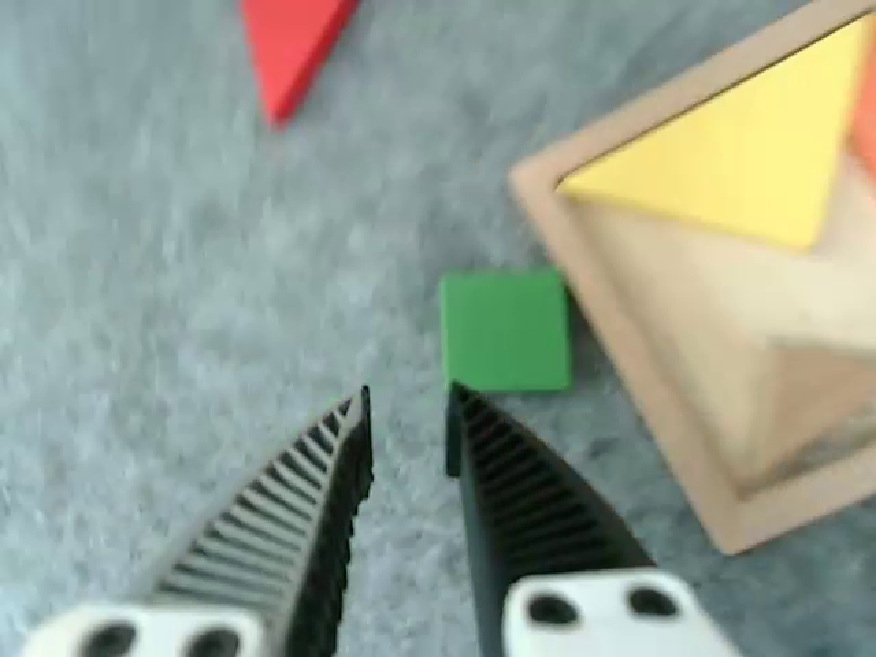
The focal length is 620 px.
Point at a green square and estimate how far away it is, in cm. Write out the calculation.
Location: (505, 330)
Opposite edges: (443, 335), (570, 327)
Size in pixels = √((570 - 443)² + (335 - 327)²) = 127 px
Actual size ≈ 3.5 cm
Distance from the camera = focal length · actual size / size in pixels = 620 · 3.5 / 127 = 17.1 cm
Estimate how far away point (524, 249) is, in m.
0.177
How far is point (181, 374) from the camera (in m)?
0.193
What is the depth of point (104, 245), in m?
0.205
